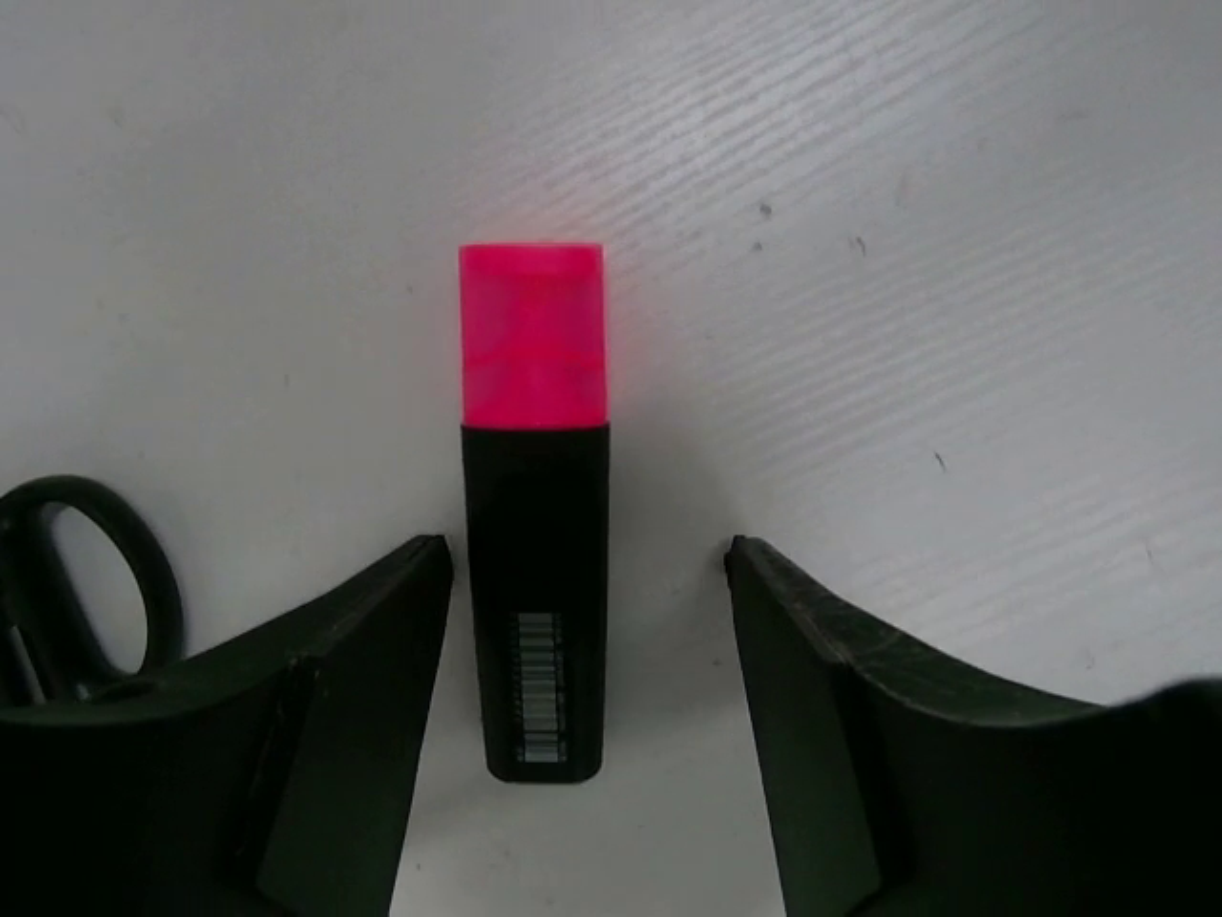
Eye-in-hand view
The scissors at [52, 658] or the pink-capped marker at [537, 434], which one's closer?
Answer: the pink-capped marker
Planning a pinch grasp on the pink-capped marker at [537, 434]: how wide is it?
Answer: 1.0 inches
Figure out the length of the pink-capped marker at [537, 434].
Answer: 4.0 inches
Distance from the pink-capped marker at [537, 434] to the scissors at [52, 658]?
Answer: 4.5 inches
